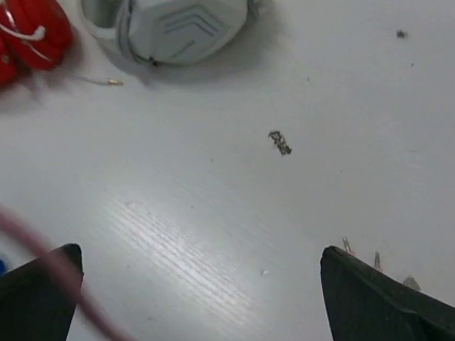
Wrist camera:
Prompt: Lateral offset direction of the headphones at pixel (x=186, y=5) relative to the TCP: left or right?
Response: Left, I think.

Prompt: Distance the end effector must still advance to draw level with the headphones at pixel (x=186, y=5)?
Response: The headphones at pixel (x=186, y=5) is 10.7 in ahead.

